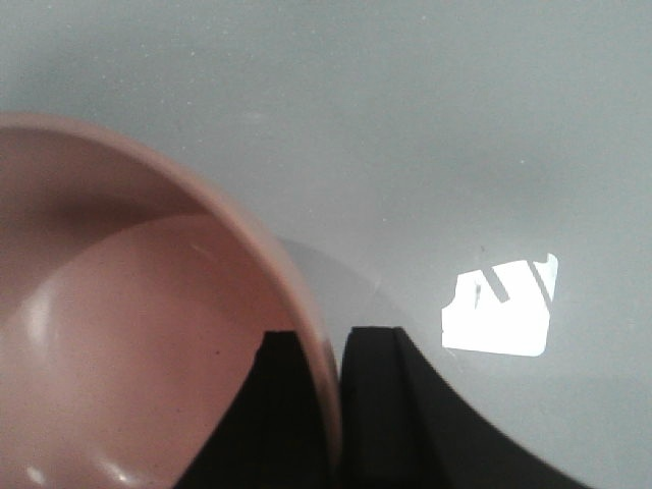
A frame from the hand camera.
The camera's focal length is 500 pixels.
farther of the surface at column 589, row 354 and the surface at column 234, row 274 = the surface at column 589, row 354
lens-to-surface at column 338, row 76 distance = 16.5cm
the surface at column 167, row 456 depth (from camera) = 14.7cm
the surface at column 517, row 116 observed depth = 15.9cm
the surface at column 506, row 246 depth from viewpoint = 16.8cm
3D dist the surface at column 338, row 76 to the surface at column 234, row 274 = 7.3cm
